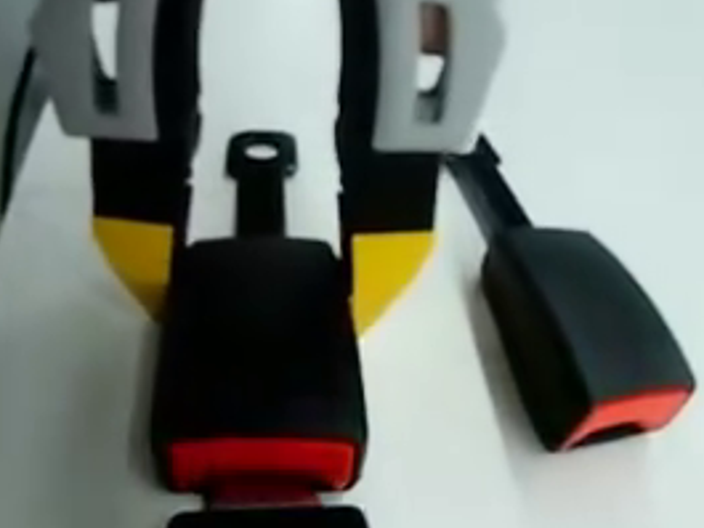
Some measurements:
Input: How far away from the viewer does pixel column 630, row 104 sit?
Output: 33 centimetres
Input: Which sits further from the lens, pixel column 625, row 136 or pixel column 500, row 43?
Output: pixel column 625, row 136
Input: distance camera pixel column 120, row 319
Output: 17 centimetres
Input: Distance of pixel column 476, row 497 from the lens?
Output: 15 centimetres
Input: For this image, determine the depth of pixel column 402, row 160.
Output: 13 centimetres
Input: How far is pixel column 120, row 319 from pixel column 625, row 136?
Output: 29 centimetres
